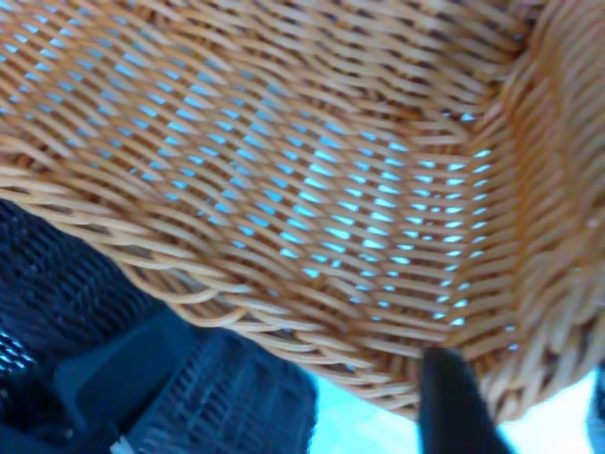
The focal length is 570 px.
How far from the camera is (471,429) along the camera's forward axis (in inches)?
3.61

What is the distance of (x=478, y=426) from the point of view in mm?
93

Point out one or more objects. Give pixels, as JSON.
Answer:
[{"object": "orange weave", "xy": [331, 189]}]
